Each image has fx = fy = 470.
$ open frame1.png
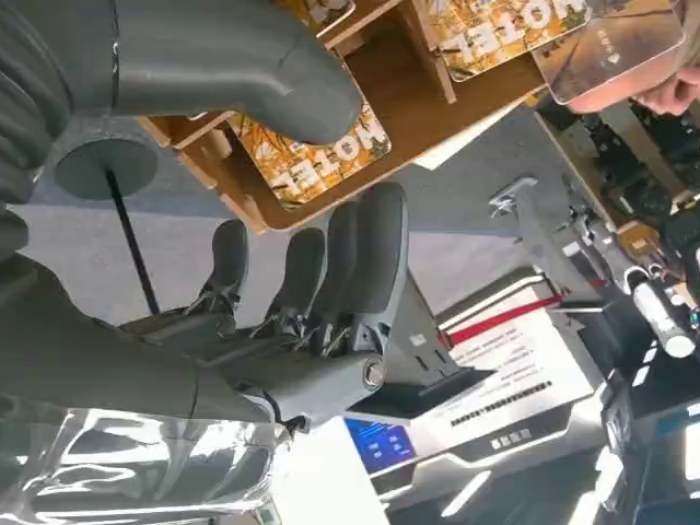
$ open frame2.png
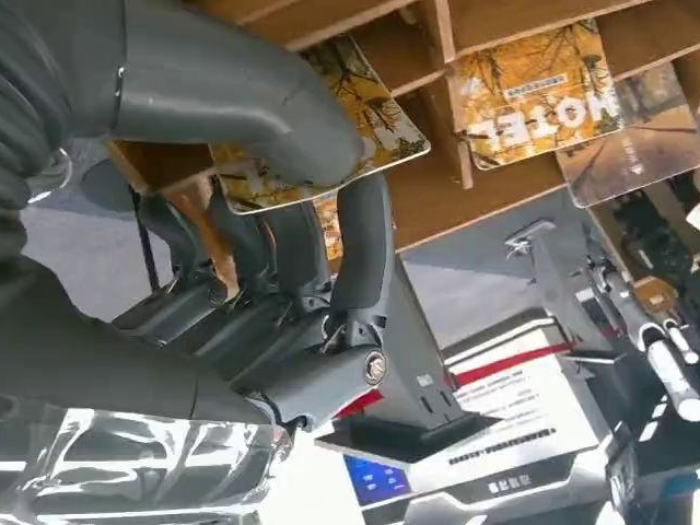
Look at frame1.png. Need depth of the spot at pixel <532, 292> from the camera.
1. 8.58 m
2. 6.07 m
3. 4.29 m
2.
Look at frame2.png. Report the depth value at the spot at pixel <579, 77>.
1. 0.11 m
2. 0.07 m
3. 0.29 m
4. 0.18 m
4.
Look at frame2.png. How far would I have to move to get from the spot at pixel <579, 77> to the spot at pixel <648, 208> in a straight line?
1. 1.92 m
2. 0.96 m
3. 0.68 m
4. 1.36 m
1.
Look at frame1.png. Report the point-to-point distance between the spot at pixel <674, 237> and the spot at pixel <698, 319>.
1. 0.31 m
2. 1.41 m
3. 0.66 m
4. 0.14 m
1.
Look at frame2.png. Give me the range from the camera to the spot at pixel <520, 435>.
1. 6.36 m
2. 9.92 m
1.
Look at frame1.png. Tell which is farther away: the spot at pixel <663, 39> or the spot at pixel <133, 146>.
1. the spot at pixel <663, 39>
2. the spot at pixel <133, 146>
2.
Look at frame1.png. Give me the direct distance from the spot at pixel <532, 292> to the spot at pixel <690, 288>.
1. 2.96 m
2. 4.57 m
2.
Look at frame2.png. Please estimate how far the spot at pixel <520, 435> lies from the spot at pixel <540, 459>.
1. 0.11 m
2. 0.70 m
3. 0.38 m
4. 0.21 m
3.
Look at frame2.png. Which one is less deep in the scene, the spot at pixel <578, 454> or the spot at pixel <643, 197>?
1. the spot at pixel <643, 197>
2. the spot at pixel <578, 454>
1.
